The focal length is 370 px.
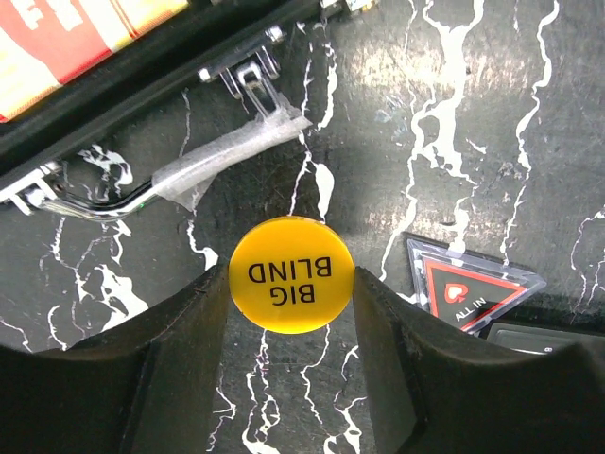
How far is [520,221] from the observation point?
180mm

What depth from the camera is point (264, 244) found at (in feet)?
0.46

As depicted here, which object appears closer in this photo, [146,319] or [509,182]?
[146,319]

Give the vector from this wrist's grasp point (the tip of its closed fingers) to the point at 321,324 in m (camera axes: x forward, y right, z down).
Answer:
(0.002, 0.013, 0.021)

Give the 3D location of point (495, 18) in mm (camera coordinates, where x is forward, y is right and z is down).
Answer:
(148, 81, -86)

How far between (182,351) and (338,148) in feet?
0.38

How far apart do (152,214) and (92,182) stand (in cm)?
3.3

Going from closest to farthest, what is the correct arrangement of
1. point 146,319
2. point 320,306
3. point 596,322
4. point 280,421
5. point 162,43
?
point 146,319
point 162,43
point 320,306
point 596,322
point 280,421

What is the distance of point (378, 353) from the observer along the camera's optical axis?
0.338 feet

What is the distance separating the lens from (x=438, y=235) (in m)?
0.18

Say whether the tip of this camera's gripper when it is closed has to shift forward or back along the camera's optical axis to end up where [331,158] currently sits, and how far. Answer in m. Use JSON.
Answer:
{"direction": "forward", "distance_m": 0.024}

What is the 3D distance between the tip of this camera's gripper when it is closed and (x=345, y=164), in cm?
6.0

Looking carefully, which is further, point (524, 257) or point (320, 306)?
point (524, 257)

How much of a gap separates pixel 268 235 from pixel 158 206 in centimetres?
7.7

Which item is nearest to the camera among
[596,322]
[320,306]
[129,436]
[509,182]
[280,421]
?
[129,436]

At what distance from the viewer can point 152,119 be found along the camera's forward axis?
170mm

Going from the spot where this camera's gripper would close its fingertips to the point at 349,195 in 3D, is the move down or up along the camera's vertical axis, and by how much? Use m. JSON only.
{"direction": "up", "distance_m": 0.035}

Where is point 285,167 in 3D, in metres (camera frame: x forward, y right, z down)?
(0.176, -0.005, -0.029)

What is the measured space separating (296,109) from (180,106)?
54 millimetres

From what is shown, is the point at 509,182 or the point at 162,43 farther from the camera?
the point at 509,182

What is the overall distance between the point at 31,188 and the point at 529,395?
0.588ft

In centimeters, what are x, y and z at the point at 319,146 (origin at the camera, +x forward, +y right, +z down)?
(17.1, 1.1, -3.9)

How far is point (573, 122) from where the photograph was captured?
0.16 meters

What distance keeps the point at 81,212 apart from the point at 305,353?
0.461ft

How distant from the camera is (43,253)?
20.1 cm

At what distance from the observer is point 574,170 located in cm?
16.9

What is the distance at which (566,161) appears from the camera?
6.61 inches
